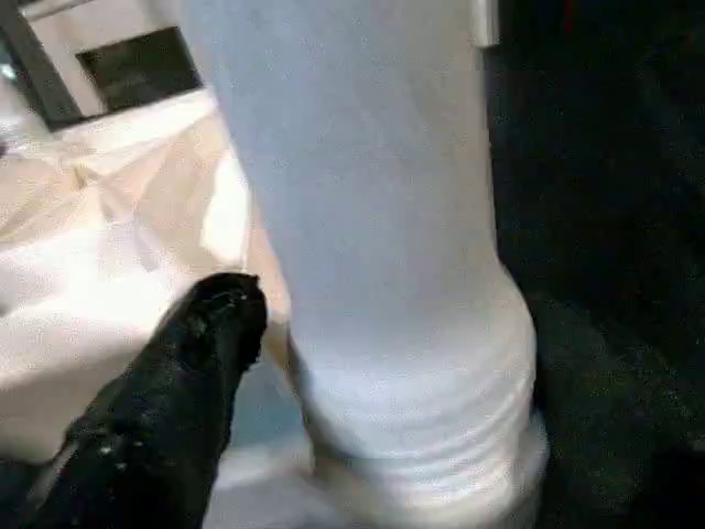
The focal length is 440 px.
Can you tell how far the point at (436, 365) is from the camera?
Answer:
7.3cm
